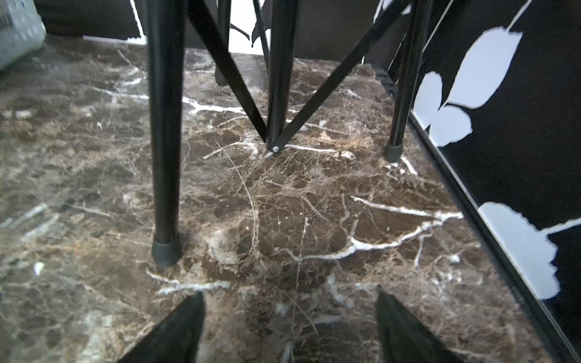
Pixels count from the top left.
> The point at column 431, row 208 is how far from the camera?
The depth is 21.1 cm.
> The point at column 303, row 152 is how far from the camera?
The depth is 23.3 cm.
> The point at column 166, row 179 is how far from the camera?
The depth is 11.1 cm.
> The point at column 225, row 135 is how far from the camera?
The depth is 23.3 cm.
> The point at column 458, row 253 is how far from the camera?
The depth is 18.4 cm.
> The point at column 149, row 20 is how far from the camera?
The depth is 7.5 cm.
